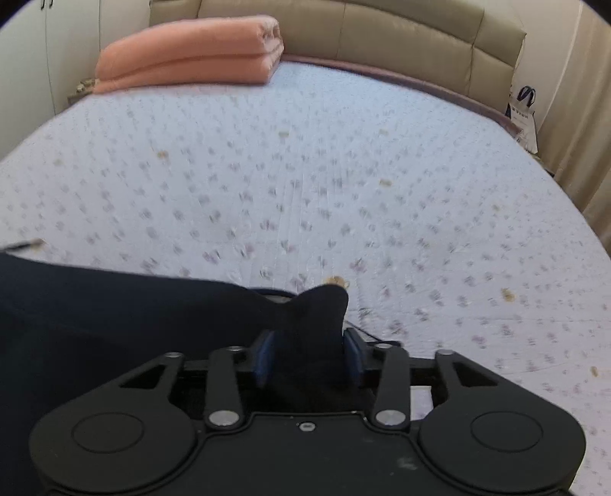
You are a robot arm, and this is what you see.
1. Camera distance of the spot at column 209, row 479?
1.5in.
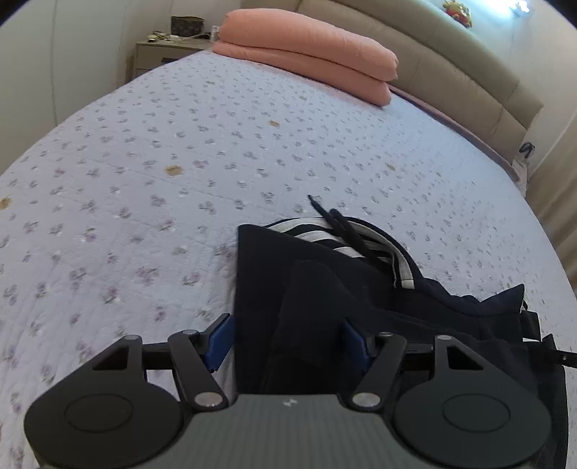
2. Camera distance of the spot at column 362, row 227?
9.5in.
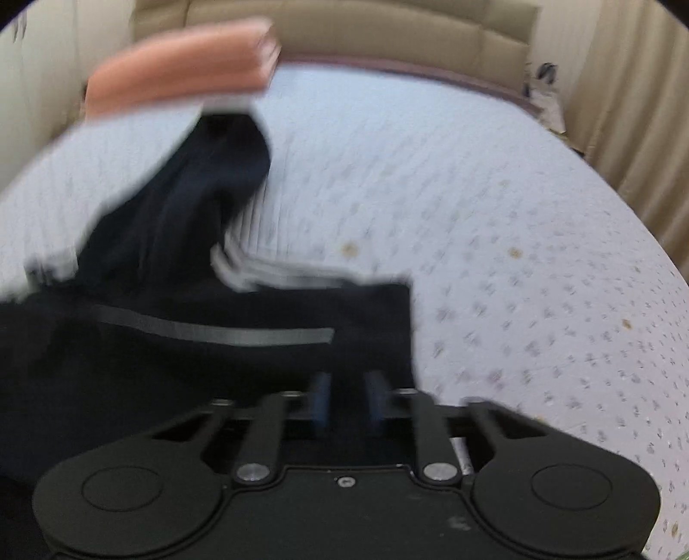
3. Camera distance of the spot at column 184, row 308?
9.7in.
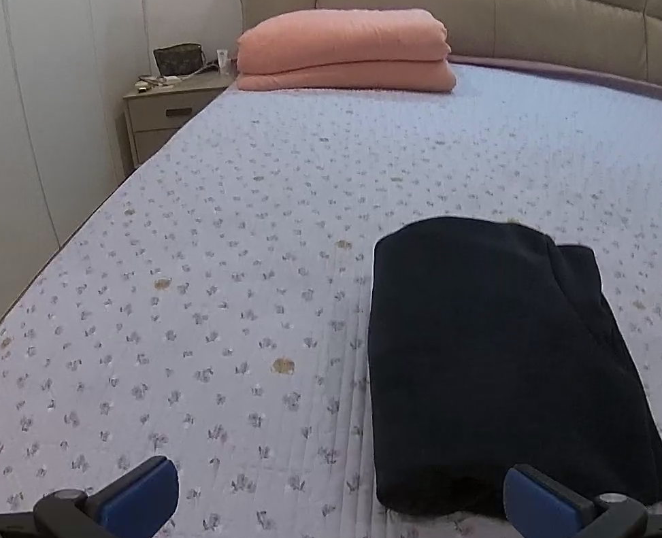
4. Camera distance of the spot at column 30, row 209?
56.7in.
